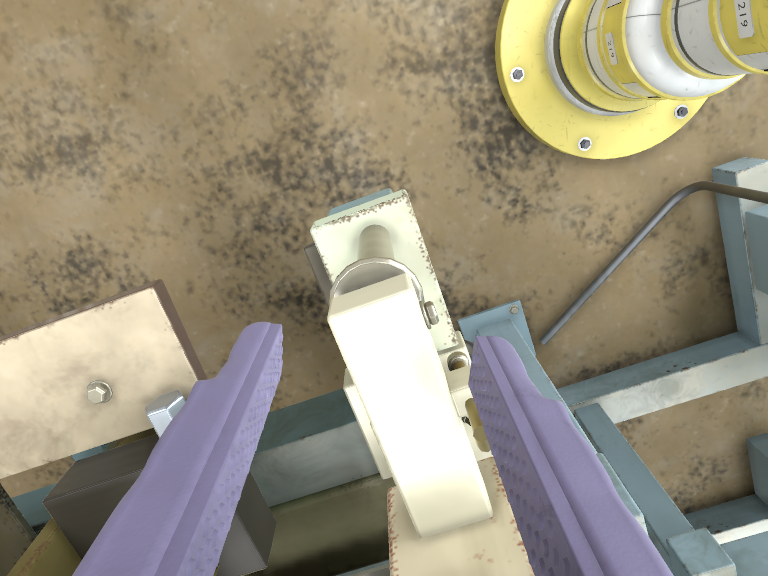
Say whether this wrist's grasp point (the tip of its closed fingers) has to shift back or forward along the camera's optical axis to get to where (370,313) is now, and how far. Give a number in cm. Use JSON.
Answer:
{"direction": "forward", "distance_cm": 4.1}

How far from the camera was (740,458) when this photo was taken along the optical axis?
4.362 ft

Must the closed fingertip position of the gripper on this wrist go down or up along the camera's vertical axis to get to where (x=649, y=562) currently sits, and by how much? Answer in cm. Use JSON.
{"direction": "down", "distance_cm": 2.1}

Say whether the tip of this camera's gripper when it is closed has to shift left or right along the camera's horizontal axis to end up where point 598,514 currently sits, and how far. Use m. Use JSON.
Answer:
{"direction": "right", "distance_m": 0.038}

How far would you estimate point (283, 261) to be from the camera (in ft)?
3.772

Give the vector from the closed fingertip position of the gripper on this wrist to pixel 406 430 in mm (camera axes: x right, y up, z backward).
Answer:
(11, -38, -58)

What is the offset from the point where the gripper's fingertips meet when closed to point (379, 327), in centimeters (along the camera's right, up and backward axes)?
(0.0, 0.5, -4.3)

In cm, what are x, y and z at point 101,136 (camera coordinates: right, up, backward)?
(-55.0, 29.5, -106.3)

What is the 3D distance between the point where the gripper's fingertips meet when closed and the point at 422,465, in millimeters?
86

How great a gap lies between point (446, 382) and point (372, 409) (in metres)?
0.032

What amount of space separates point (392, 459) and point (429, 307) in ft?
0.217

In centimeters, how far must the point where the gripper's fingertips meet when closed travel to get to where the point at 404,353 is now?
4.8

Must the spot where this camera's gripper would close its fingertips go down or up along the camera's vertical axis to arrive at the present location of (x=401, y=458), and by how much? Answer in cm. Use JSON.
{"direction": "down", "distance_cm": 5.1}

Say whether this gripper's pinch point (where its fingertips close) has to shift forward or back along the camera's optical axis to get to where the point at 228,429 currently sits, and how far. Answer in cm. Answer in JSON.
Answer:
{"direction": "back", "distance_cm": 5.8}

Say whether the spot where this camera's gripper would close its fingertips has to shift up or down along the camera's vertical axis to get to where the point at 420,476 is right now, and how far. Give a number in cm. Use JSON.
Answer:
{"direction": "down", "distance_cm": 6.0}

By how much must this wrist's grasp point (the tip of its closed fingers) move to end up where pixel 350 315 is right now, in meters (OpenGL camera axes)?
(-0.011, 0.010, -0.042)

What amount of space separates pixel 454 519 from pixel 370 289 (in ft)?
0.358

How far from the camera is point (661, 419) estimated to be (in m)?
1.290

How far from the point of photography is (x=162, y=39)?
101.1cm

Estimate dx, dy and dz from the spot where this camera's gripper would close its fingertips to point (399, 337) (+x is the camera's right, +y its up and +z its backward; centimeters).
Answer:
(0.8, 0.1, -4.5)
